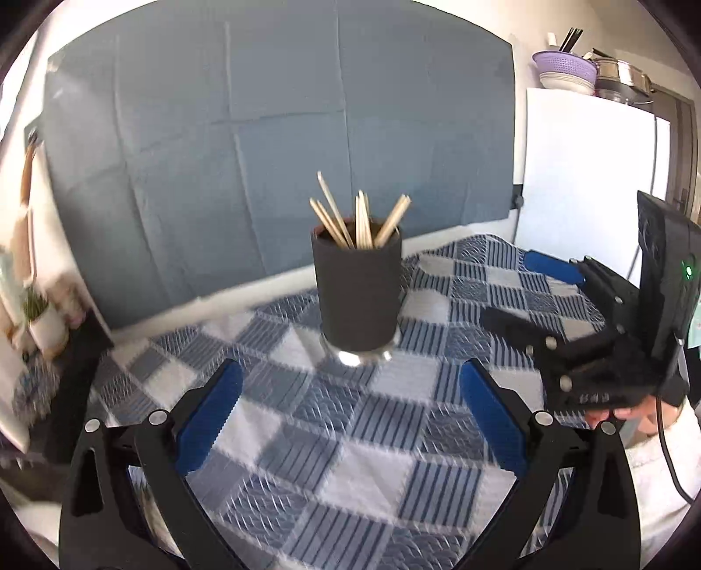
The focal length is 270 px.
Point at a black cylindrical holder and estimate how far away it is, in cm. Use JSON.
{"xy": [356, 282], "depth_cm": 27.8}
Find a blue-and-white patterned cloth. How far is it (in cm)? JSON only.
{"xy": [334, 466], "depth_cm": 22.7}
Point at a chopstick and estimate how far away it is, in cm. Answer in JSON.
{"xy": [390, 224], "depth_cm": 31.5}
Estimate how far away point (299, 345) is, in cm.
37.7
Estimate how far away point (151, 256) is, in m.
0.395
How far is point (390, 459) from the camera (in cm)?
23.0
